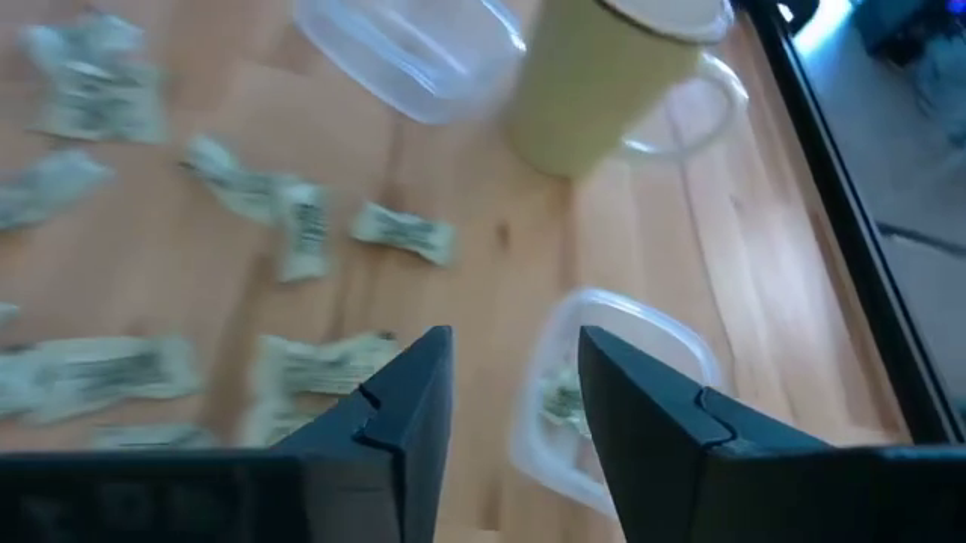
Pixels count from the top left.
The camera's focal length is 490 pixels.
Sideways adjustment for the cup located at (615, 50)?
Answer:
For the cup located at (615, 50): 5.5 cm to the right.
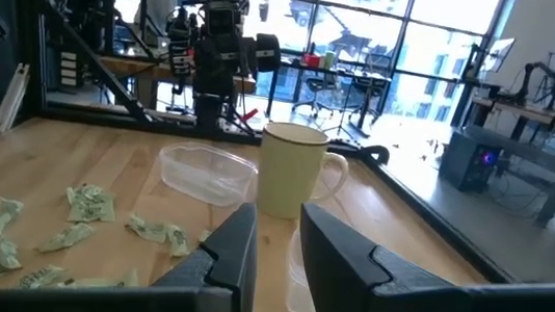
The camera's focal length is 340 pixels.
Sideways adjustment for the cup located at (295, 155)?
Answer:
For the cup located at (295, 155): 4.3 cm to the right.
